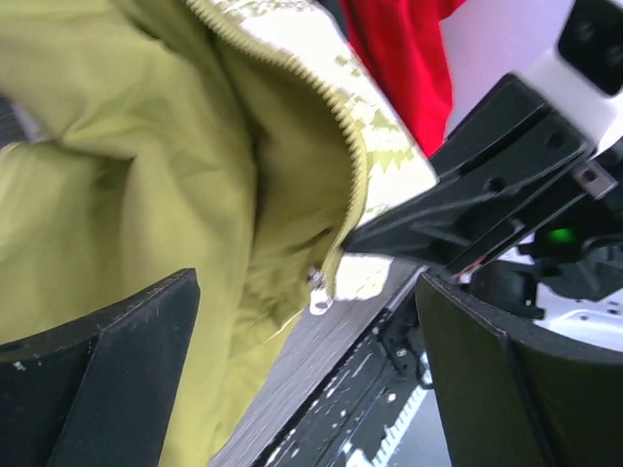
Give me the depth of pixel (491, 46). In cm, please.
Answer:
59.1 centimetres.
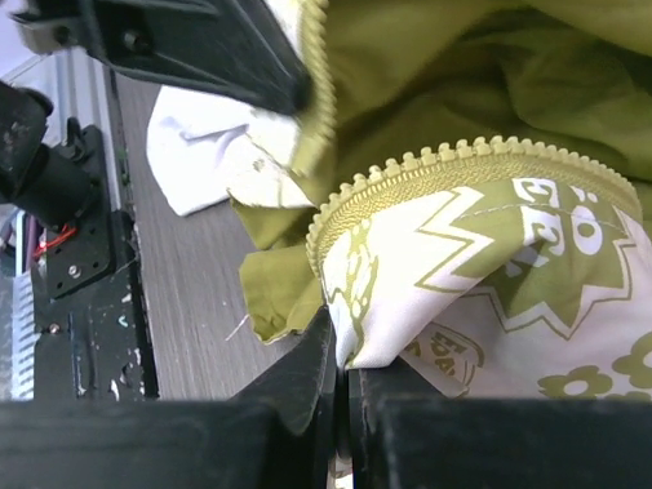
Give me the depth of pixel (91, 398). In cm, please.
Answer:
40.3 centimetres.
